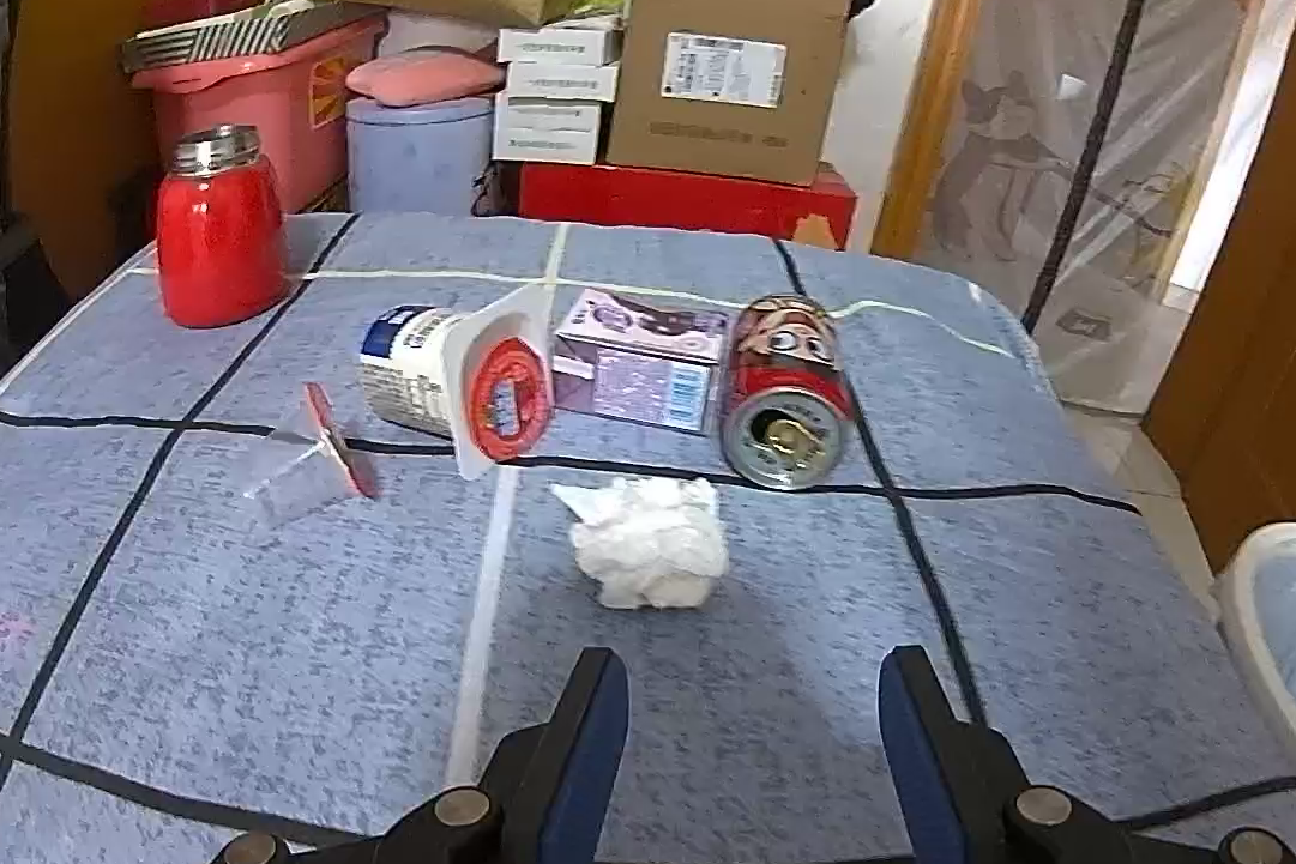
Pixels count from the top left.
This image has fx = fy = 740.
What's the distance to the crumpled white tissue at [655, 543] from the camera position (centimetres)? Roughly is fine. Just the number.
22
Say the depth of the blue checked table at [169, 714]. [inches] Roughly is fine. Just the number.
6
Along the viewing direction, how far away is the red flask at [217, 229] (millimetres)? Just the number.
295
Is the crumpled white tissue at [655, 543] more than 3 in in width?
no
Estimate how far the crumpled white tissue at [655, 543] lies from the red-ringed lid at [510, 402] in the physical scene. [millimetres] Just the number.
96
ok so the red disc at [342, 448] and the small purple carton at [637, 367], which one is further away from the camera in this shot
small purple carton
